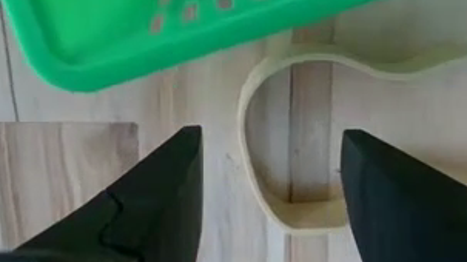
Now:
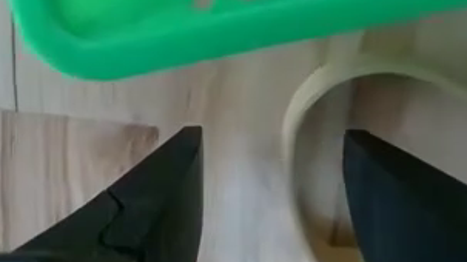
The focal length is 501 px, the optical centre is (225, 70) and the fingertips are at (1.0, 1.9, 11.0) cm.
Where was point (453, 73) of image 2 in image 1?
[367, 54]
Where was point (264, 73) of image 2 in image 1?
[217, 67]
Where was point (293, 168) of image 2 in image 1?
[247, 141]
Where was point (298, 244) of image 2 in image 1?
[260, 204]
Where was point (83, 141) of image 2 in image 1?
[76, 141]
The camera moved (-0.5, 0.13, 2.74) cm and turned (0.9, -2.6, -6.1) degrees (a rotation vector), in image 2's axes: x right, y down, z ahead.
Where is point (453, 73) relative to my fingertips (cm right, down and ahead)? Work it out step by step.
In image 1: (367, 54)
Lens distortion: small
With the camera's turn undone = (367, 54) rotated by (-0.9, 2.6, 6.1) degrees = (392, 78)
Parallax in x = 392 - 453 = -61 px
Pixels from centre = 392 - 225 = 167 px
Depth = (focal length * move right - pixels from centre * move ahead) / parallax = (501 * (-0.5) - 167 * 2.74) / (-61) = (-250.5 - 457.58) / (-61) = -708.08 / (-61) = 11.6 cm
Right of the camera = (x - centre x) * depth / focal length = (453 - 225) * 11.6 / 501 = 5.3 cm
Down from the camera = (y - centre y) * depth / focal length = (73 - 70) * 11.6 / 501 = 0.1 cm
From the fingertips = (right, down, depth) - fingertips = (5.3, 0.1, 11.6) - (1.0, 1.9, 11.0) = (4.3, -1.8, 0.6) cm
Is that point where the fingertips would close? maybe
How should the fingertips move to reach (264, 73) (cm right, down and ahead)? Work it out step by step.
In image 1: (217, 67)
Lens distortion: small
With the camera's turn undone = (217, 67) rotated by (-0.9, 2.6, 6.1) degrees = (240, 75)
Parallax in x = 240 - 264 = -24 px
Pixels from centre = 240 - 225 = 15 px
Depth = (focal length * move right - pixels from centre * move ahead) / parallax = (501 * (-0.5) - 15 * 2.74) / (-24) = (-250.5 - 41.1) / (-24) = -291.6 / (-24) = 12.2 cm
Right of the camera = (x - centre x) * depth / focal length = (264 - 225) * 12.2 / 501 = 0.9 cm
Down from the camera = (y - centre y) * depth / focal length = (73 - 70) * 12.2 / 501 = 0.1 cm
From the fingertips = (right, down, depth) - fingertips = (0.9, 0.1, 12.2) - (1.0, 1.9, 11.0) = (-0.1, -1.8, 1.2) cm
Is that point where the fingertips would close? no
